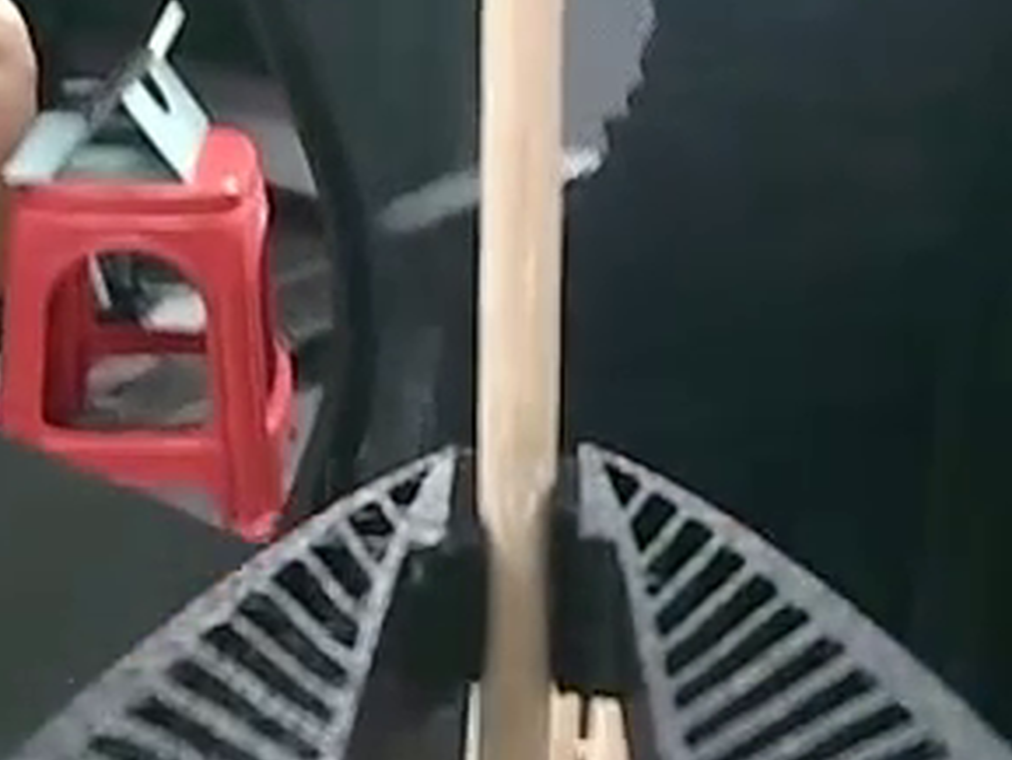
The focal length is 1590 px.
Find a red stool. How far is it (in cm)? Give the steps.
Location: (201, 225)
Edges: (4, 315), (273, 335)
Size in pixels = sqrt((273 - 4)^2 + (335 - 315)^2) = 270 px
True size: about 26.0 cm
Depth = focal length * true size / size in pixels = 1590 * 26.0 / 270 = 153.1 cm
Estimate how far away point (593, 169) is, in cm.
65.6
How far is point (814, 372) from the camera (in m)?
0.654
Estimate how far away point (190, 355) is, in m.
1.813
